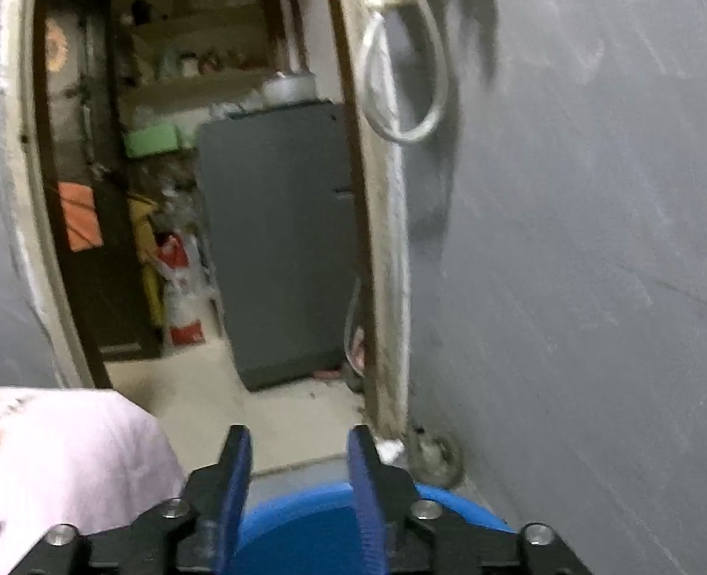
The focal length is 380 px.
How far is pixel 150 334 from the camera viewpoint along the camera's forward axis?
1437 mm

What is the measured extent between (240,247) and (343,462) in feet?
2.111

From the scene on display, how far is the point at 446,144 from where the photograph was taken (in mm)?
722

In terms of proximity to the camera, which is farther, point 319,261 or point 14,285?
point 319,261

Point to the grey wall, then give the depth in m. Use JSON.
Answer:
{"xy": [609, 234], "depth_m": 0.407}

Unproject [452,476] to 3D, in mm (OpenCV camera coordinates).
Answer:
(244, 424, 786)

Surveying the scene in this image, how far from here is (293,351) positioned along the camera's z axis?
3.926 feet

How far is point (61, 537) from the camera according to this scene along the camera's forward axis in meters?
0.047

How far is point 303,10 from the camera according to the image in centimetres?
145.0

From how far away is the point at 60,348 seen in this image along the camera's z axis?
0.606m

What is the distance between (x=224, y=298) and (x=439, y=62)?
32.90 inches

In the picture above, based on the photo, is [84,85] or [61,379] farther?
[84,85]

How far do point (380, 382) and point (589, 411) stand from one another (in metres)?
0.542

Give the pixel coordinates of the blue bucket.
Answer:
(459, 505)

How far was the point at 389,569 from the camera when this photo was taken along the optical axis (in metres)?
0.060

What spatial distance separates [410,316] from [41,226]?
80.5 cm

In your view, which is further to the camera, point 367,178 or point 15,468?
point 367,178

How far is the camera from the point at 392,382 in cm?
89.9

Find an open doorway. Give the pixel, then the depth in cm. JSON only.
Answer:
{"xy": [198, 172], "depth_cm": 96.6}

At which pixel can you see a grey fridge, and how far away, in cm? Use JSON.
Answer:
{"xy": [279, 234], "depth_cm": 107.4}

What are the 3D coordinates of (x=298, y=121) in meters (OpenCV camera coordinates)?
(-0.142, -0.478, 1.018)
